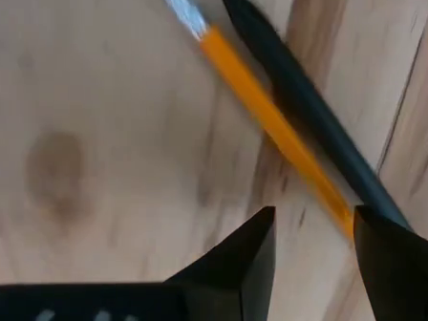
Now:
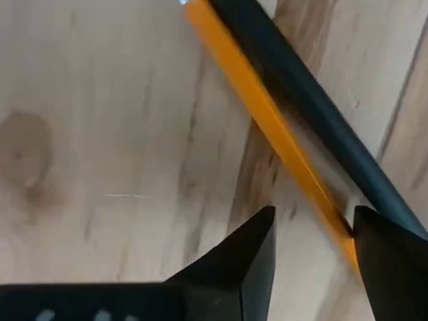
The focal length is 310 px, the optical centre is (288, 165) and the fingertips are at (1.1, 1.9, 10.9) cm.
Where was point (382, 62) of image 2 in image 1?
[381, 80]
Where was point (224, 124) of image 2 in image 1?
[238, 139]
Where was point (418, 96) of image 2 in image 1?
[414, 109]
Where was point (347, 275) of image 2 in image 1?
[353, 275]
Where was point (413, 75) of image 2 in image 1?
[408, 92]
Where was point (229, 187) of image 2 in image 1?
[244, 194]
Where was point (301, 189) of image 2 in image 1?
[310, 197]
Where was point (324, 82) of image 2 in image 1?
[331, 98]
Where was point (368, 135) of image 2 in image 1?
[368, 147]
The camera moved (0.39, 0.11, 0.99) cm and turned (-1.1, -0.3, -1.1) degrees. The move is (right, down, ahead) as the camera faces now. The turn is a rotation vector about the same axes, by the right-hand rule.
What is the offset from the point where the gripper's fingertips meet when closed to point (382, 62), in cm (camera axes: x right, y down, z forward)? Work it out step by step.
Same point in image 1: (381, 80)
Lens distortion: small
Without the rotation = (381, 80) rotated by (1.1, 0.3, 1.1) degrees = (385, 75)
Shift in y = 75 − 62 = 13 px
Pixels from centre = 75 − 165 = -90 px
Depth = (focal length × move down − pixels from centre × move ahead) ÷ shift = (310 × 0.11 − (-90) × 0.99) ÷ 13 = (34.1 − (-89.1)) ÷ 13 = 123.2 ÷ 13 = 9.5 cm
Right of the camera = (x − centre x) × depth ÷ focal length = (382 − 288) × 9.5 ÷ 310 = 2.9 cm
Down from the camera = (y − centre y) × depth ÷ focal length = (62 − 165) × 9.5 ÷ 310 = -3.2 cm
Offset = (right, down, depth) − fingertips = (2.9, -3.2, 9.5) − (1.1, 1.9, 10.9) = (1.8, -5.1, -1.4) cm
Between the fingers? no
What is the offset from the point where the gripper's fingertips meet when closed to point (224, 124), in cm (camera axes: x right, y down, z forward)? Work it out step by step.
Same point in image 1: (238, 139)
Lens distortion: small
Without the rotation = (238, 139) rotated by (1.1, 0.3, 1.1) degrees = (240, 132)
Shift in x = 240 − 224 = 16 px
Pixels from centre = 240 − 288 = -48 px
Depth = (focal length × move right − pixels from centre × move ahead) ÷ shift = (310 × 0.39 − (-48) × 0.99) ÷ 16 = (120.9 − (-47.52)) ÷ 16 = 168.42 ÷ 16 = 10.5 cm
Right of the camera = (x − centre x) × depth ÷ focal length = (224 − 288) × 10.5 ÷ 310 = -2.2 cm
Down from the camera = (y − centre y) × depth ÷ focal length = (124 − 165) × 10.5 ÷ 310 = -1.4 cm
Offset = (right, down, depth) − fingertips = (-2.2, -1.4, 10.5) − (1.1, 1.9, 10.9) = (-3.3, -3.3, -0.4) cm
Between the fingers? no
